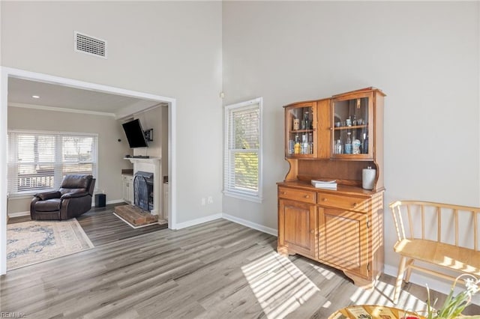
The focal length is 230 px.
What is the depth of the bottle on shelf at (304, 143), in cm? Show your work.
Endpoints: (304, 134), (305, 154)
Real size ≈ 25.8 cm
Size in pixels = √((305 - 304)² + (154 - 134)²) = 20 px
Distance from the camera = focal length × real size / size in pixels = 230 × 25.8 / 20 = 296.7 cm
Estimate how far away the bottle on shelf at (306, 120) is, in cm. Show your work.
Endpoints: (304, 108), (304, 129)
Real size ≈ 26.9 cm
Size in pixels = 129 - 108 = 21 px
Distance from the camera = focal length × real size / size in pixels = 230 × 26.9 / 21 = 294.6 cm
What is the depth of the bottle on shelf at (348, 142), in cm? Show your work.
Endpoints: (348, 131), (348, 154)
Real size ≈ 25.3 cm
Size in pixels = 154 - 131 = 23 px
Distance from the camera = focal length × real size / size in pixels = 230 × 25.3 / 23 = 253.0 cm
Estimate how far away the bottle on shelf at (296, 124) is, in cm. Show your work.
Endpoints: (296, 118), (296, 130)
Real size ≈ 16.4 cm
Size in pixels = 130 - 118 = 12 px
Distance from the camera = focal length × real size / size in pixels = 230 × 16.4 / 12 = 314.3 cm
